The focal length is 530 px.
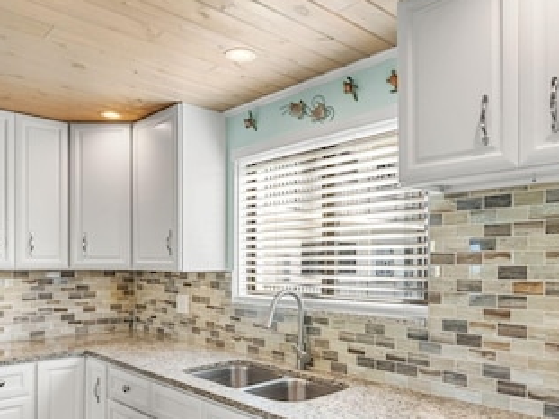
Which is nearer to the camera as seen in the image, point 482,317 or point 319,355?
point 482,317

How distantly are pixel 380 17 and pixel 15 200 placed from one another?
2.31 metres

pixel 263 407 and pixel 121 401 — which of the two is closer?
pixel 263 407

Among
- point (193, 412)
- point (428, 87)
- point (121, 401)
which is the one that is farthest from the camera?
point (121, 401)

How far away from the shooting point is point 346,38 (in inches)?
85.1

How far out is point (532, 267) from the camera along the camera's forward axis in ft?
5.80

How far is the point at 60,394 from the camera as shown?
2.84 metres

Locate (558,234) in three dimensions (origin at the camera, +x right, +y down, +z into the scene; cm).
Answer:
(90, 9, 172)

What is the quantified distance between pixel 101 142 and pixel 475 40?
7.91 feet

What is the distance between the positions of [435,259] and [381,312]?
35 cm

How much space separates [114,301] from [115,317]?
12cm

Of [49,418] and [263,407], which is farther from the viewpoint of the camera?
[49,418]

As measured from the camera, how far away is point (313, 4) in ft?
6.17

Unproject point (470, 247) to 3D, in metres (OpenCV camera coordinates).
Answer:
(0.70, 0.15, 1.94)

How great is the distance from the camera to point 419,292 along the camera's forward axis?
2.15 metres

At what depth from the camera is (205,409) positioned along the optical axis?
205 cm

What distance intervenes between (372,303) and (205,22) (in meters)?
1.34

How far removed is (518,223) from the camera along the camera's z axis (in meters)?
1.82

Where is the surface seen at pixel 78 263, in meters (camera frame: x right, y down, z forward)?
(-1.27, 0.35, 3.27)

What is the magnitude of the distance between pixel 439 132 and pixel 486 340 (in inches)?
30.0

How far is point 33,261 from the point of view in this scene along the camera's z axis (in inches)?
123

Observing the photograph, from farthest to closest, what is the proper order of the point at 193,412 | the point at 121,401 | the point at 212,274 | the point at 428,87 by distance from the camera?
the point at 212,274 > the point at 121,401 > the point at 193,412 > the point at 428,87

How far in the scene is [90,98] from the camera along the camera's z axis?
2.89 meters
